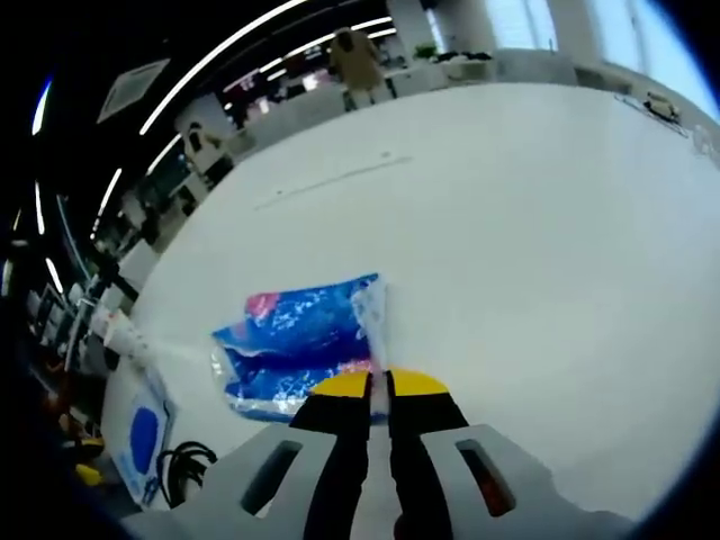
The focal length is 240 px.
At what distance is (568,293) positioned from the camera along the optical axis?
0.119m

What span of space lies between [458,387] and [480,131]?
378 mm

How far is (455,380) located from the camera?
0.383ft

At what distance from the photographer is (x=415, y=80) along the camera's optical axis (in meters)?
2.158

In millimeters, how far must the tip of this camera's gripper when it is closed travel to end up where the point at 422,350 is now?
22

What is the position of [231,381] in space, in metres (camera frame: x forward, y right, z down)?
(0.145, -0.108, 0.091)

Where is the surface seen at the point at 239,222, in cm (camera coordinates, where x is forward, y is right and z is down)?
(38.6, -24.2, -7.6)

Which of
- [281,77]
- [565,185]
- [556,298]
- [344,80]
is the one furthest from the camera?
[281,77]

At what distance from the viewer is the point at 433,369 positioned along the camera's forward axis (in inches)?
4.97

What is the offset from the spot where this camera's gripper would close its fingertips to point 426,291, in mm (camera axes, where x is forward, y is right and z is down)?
(36, 28, -36)

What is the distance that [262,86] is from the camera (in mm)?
2406

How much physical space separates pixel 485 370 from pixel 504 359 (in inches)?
0.52

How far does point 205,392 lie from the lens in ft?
0.529

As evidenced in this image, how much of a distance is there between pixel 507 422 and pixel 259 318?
0.192m

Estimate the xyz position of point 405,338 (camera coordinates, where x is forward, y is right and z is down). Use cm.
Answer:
(14.6, 2.2, 4.7)

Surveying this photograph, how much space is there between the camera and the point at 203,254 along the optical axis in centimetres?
36.2

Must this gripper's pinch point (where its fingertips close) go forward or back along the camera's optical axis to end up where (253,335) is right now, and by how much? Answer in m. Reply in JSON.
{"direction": "forward", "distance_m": 0.033}

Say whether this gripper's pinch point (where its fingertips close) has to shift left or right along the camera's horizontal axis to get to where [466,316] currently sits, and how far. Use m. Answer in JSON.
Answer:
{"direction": "right", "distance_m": 0.049}

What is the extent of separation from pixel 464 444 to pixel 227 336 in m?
0.174

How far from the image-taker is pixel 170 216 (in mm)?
2945

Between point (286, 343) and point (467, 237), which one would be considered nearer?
point (286, 343)

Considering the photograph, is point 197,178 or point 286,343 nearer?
point 286,343

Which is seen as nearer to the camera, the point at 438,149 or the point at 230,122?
the point at 438,149

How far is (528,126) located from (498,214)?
269 mm

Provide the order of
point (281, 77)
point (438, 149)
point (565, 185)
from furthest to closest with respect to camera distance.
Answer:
1. point (281, 77)
2. point (438, 149)
3. point (565, 185)

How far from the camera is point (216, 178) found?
8.410 feet

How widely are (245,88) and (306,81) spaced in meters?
0.935
